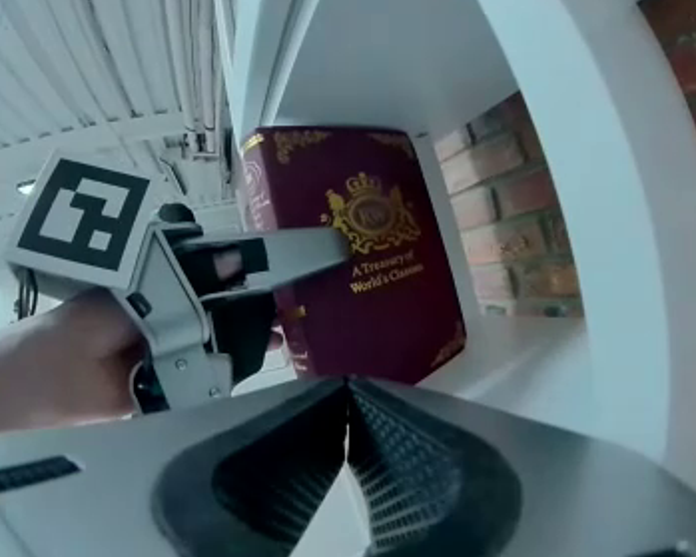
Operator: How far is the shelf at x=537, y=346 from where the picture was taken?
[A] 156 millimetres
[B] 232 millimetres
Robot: B
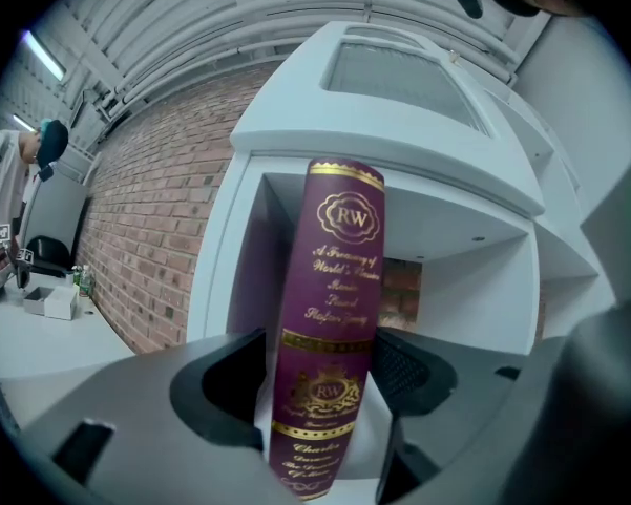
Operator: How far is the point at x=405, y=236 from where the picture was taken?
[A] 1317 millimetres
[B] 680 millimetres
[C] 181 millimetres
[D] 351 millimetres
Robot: C
